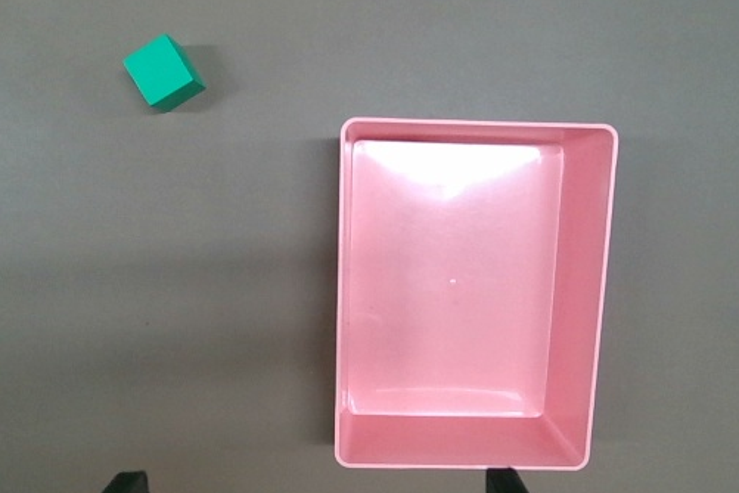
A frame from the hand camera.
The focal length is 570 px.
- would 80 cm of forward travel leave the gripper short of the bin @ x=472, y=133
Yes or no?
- No.
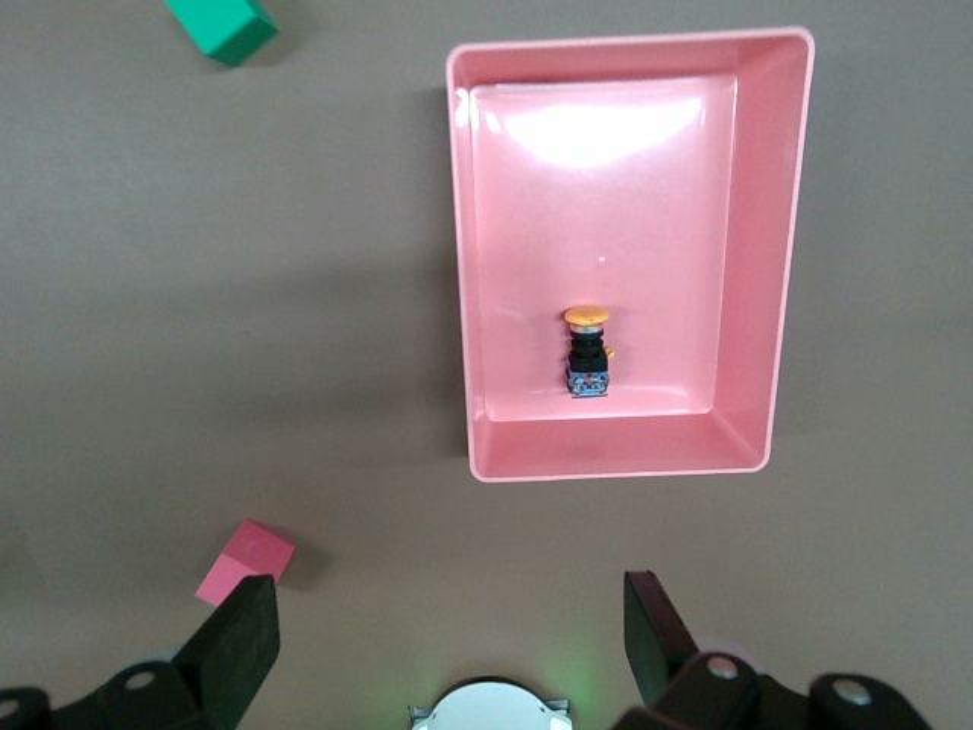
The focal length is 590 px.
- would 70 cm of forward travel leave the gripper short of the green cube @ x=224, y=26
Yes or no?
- No.
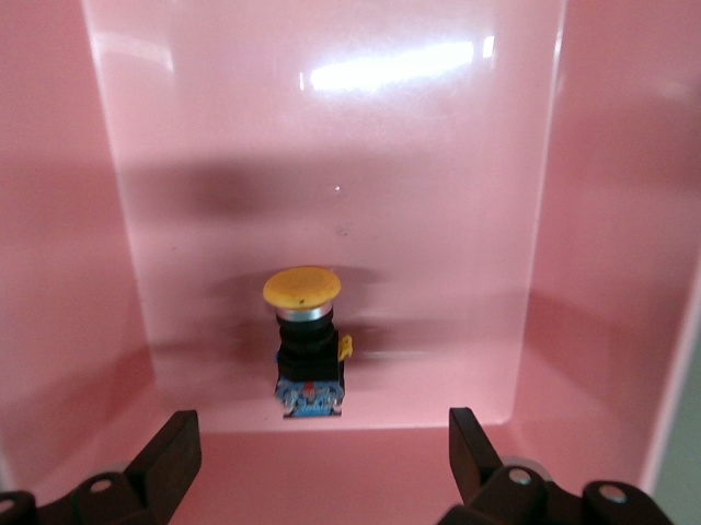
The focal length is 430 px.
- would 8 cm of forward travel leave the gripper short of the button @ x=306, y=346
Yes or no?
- No.
